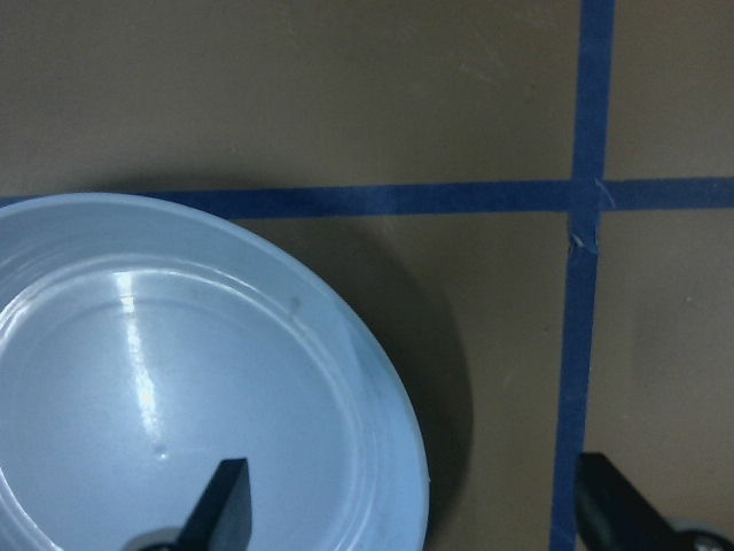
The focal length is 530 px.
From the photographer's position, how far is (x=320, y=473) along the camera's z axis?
0.20 meters

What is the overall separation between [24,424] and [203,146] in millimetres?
127

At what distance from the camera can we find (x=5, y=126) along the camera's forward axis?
0.18 m

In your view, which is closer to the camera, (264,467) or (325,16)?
(325,16)

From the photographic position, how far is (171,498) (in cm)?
20.4

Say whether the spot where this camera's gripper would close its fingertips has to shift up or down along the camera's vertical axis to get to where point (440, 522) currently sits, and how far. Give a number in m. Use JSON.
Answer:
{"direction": "down", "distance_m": 0.036}

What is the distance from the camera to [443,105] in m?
0.17

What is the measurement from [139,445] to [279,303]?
8.2 centimetres

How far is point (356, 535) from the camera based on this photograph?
0.656ft

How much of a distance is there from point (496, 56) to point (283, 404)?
0.450ft

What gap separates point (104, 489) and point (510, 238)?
180mm

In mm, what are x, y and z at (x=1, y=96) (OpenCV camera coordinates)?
(-125, -59, 177)

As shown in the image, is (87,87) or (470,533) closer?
(87,87)

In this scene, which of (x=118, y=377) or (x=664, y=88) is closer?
(x=664, y=88)

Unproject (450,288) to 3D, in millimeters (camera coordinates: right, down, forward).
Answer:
(26, 6, 181)

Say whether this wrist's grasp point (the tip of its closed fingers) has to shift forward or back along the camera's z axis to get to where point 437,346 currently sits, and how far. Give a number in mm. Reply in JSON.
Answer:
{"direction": "forward", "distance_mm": 27}

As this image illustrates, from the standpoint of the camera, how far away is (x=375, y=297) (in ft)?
0.60

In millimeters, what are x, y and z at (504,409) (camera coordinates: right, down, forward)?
(47, 49, 190)

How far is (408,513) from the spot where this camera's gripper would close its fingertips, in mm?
35

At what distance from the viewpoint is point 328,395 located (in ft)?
0.62

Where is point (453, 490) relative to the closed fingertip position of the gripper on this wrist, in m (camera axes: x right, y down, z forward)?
(0.019, 0.022, 0.040)

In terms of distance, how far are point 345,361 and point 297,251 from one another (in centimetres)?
4.1

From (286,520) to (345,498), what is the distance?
1.02 inches

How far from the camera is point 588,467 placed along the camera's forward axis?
13.7 cm

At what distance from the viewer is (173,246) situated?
17.1cm
